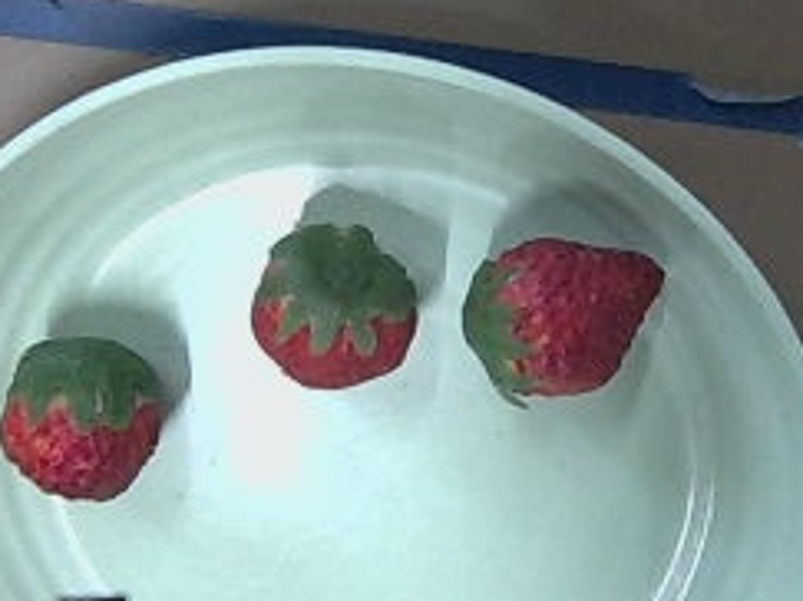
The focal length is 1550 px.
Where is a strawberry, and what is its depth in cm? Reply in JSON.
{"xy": [550, 318], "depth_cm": 28.2}
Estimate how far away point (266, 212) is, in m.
0.304
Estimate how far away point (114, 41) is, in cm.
30.0
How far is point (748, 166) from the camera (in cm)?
29.9
